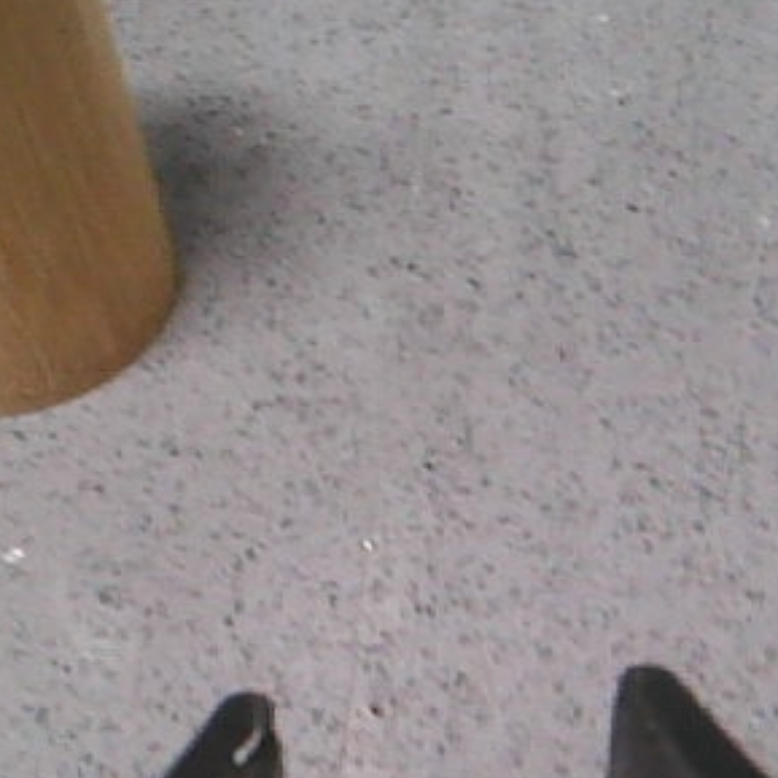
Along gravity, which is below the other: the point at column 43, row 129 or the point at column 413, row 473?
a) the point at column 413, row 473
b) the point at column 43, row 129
a) the point at column 413, row 473
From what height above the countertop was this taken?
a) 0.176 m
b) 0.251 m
b) 0.251 m
